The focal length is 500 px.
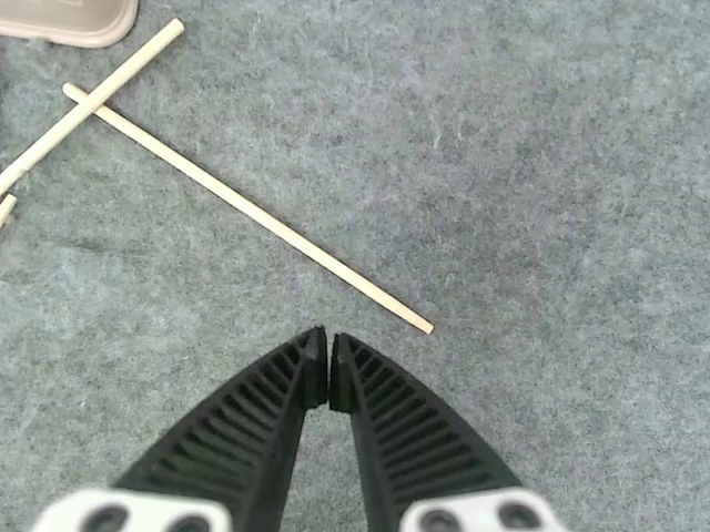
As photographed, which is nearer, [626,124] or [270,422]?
[270,422]

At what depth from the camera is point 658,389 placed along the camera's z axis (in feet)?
0.751

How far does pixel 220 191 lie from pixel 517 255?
13.5cm

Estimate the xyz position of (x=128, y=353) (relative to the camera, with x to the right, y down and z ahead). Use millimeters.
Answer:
(-95, 39, 215)

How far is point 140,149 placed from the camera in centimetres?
22.0

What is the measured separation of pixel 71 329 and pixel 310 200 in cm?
11.5

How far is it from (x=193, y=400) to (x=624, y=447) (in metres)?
0.191

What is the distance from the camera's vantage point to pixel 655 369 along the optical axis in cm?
22.9

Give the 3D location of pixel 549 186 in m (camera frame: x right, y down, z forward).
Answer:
(0.091, -0.034, 0.230)

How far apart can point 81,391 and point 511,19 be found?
0.826ft

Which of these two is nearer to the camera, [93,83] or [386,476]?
[386,476]

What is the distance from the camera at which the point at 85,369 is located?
214 mm

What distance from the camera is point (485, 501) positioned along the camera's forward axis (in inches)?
2.94

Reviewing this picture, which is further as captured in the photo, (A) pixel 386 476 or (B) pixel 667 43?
(B) pixel 667 43

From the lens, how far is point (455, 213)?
22.7 centimetres

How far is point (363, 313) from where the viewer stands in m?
0.222

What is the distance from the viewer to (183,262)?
0.717 ft

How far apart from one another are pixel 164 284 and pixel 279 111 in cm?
9.1

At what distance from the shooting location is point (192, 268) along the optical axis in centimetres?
21.9

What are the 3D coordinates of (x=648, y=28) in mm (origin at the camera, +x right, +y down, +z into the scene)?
(140, -110, 237)

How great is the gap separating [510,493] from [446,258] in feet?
0.510
